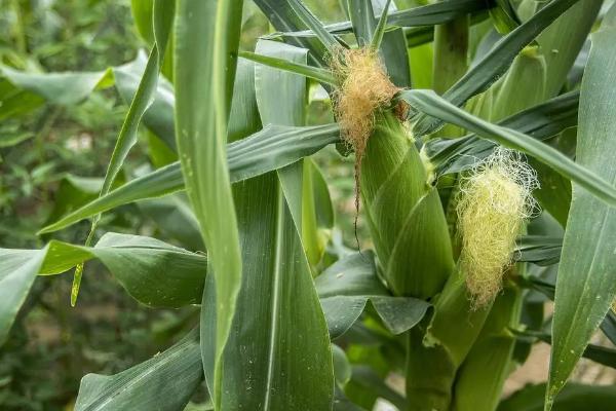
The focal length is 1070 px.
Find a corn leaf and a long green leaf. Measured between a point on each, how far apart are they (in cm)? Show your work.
Corn leaf: at (238, 160), depth ≈ 88.3 cm
Long green leaf: at (272, 275), depth ≈ 96.3 cm
Difference across the image ≈ 10.4 cm
Depth difference = 96.3 − 88.3 = 8.0 cm
Total distance = √(difference across the image² + depth difference²) = √(10.4² + 8.0²) = 13.1 cm
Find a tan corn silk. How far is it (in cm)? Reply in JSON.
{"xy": [358, 100], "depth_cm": 90.5}
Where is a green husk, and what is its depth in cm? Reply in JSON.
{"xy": [403, 213], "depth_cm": 100.6}
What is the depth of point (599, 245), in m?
0.862
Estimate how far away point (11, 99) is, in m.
1.451
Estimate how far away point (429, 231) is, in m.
1.026
